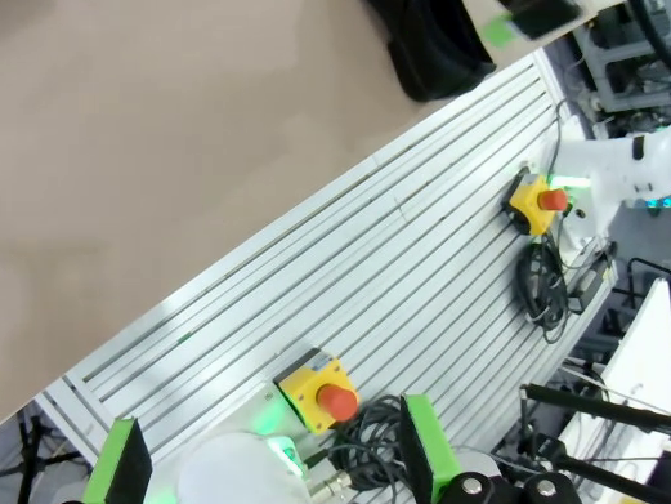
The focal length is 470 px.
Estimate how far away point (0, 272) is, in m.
0.335
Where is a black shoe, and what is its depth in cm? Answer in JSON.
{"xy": [439, 56], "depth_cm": 38.5}
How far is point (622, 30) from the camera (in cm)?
162.3
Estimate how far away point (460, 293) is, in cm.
70.6
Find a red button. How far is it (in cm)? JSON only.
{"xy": [339, 401], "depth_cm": 52.0}
